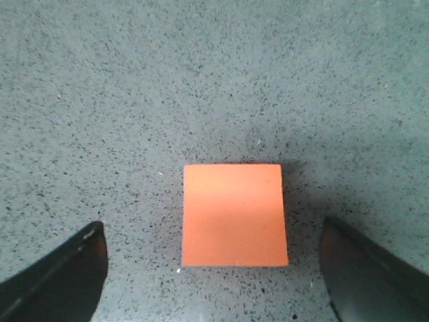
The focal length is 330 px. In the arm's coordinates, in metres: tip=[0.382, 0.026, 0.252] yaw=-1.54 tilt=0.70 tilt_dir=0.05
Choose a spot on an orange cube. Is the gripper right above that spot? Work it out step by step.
Orange cube: pixel (234, 214)
Going straight down, the gripper lands at: (223, 255)
Offset right in the image: about 0.008 m
Offset up in the image: about 0.023 m
Image right, in the arm's axes = (cos(yaw), sin(yaw)) = (cos(-1.54), sin(-1.54)) = (0.031, -1.000)
Image up, in the arm's axes = (-sin(yaw), cos(yaw)) = (1.000, 0.031)
Move = offset right * image right + offset up * image up = 0.008 * (0.031, -1.000) + 0.023 * (1.000, 0.031) = (0.023, -0.007) m
Goal = tip + move = (0.382, 0.026) + (0.023, -0.007) = (0.405, 0.019) m
Distance to move = sqrt(0.023^2 + (-0.007)^2) = 0.024 m
Lined up (within 0.02 m)? 0.024 >= 0.02, so no
